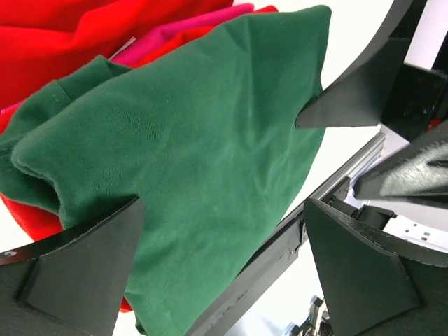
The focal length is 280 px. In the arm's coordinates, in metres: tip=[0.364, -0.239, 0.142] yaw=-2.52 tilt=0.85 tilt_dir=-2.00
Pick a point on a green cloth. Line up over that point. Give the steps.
Green cloth: at (189, 132)
Spot straight below the gripper: (188, 183)
Error right in the image ≈ 0.003 m
Error up in the image ≈ 0.032 m
Image right, in the arm's axes = (cos(yaw), sin(yaw)) = (cos(-2.52), sin(-2.52)) = (-0.813, -0.582)
Image up, in the arm's axes = (-sin(yaw), cos(yaw)) = (0.582, -0.813)
Move = error right × image right + error up × image up = 0.003 × (-0.813, -0.582) + 0.032 × (0.582, -0.813) = (0.016, -0.028) m
New position = tip + move = (0.364, -0.239) + (0.016, -0.028) = (0.380, -0.267) m
Distance to move = √(0.016² + (-0.028)²) = 0.032 m
Lined up before moving (within 0.02 m)? 0.032 ≥ 0.02, so no
